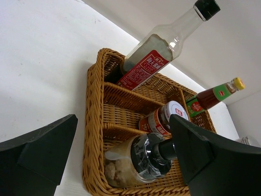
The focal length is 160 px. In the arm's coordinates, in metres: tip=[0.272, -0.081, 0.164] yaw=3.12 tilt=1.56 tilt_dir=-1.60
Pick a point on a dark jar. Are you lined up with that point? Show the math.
Dark jar: pixel (142, 157)
Where the gripper would land if it went straight down: (64, 160)
Gap right in the picture ≈ 0.058 m
Gap up in the picture ≈ -0.015 m
Picture right, in the arm's axes = (cos(yaw), sin(yaw)) = (cos(3.12), sin(3.12)) = (-1.000, 0.022)
Picture up, in the arm's axes = (-sin(yaw), cos(yaw)) = (-0.022, -1.000)
Move = gap right × picture right + gap up × picture up = 0.058 × (-1.000, 0.022) + (-0.015) × (-0.022, -1.000) = (-0.058, 0.016) m
Target = tip + move = (0.272, -0.081) + (-0.058, 0.016) = (0.214, -0.065) m
Length of the move = √((-0.058)² + 0.016²) = 0.060 m
Lined up (within 0.02 m)? 0.060 ≥ 0.02, so no
